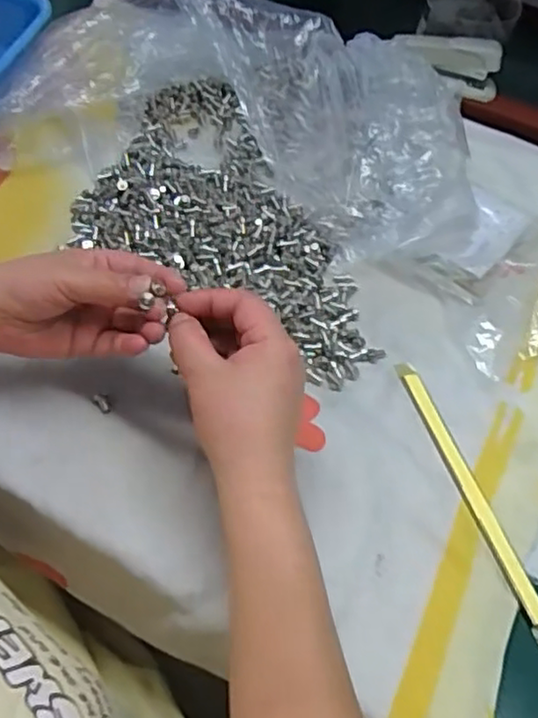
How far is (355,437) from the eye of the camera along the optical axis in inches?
18.70

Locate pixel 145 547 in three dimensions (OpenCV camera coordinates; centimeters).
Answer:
(-7.6, 11.3, 41.1)

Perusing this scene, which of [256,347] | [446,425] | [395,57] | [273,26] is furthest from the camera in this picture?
[273,26]

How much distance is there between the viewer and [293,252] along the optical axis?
22.00 inches

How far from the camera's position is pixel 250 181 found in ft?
1.99

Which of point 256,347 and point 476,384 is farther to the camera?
point 476,384

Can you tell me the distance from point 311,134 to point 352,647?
471 millimetres

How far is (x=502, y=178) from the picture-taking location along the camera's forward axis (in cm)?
63.8

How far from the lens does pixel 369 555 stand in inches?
16.88

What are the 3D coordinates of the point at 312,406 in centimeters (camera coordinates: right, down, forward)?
(3.0, 3.2, 48.6)

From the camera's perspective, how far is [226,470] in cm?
35.0

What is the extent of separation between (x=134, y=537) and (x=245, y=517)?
0.11 metres

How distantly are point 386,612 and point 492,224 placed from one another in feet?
1.20

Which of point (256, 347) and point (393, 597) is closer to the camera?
point (256, 347)

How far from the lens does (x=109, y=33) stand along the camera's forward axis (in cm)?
59.1

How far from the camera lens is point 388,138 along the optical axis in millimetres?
482

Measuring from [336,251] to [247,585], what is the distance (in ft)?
1.02

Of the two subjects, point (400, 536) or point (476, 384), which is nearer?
point (400, 536)

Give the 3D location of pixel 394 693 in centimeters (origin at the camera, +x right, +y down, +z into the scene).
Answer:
(6.7, 18.0, 38.8)

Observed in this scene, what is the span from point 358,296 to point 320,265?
0.04m

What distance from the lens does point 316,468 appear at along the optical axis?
1.500 ft

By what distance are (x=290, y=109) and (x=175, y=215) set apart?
0.21m

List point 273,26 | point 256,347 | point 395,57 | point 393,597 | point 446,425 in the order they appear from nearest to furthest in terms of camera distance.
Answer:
point 256,347 → point 393,597 → point 446,425 → point 395,57 → point 273,26
